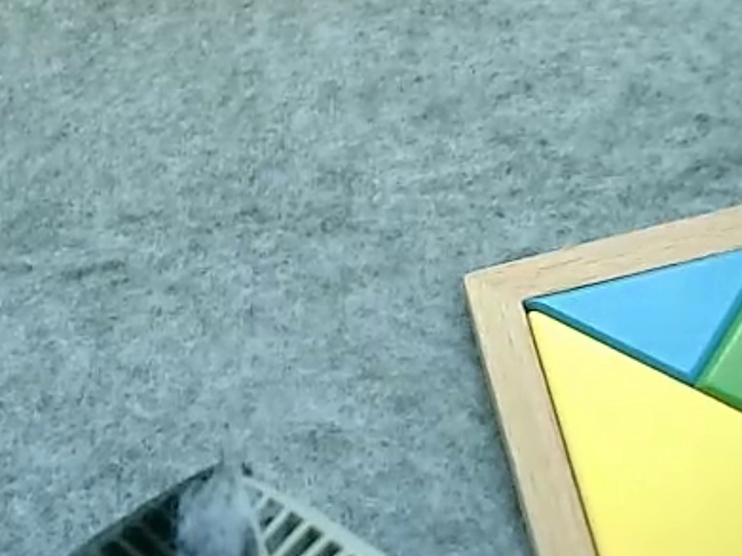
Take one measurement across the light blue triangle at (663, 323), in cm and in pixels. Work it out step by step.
Actual size ~ 2.3 cm
Edge pixels: (650, 270), (676, 377)
Size in pixels = sqrt((676 - 650)**2 + (377 - 270)**2) = 110 px
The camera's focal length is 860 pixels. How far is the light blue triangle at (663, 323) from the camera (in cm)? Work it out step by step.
Distance from the camera = focal length * actual size / size in pixels = 860 * 2.3 / 110 = 18.0 cm
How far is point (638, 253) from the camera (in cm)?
17.4
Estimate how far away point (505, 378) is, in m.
0.17
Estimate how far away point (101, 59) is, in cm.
24.6
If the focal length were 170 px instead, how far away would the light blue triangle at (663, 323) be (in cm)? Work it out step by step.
Distance from the camera = focal length * actual size / size in pixels = 170 * 2.3 / 110 = 3.6 cm
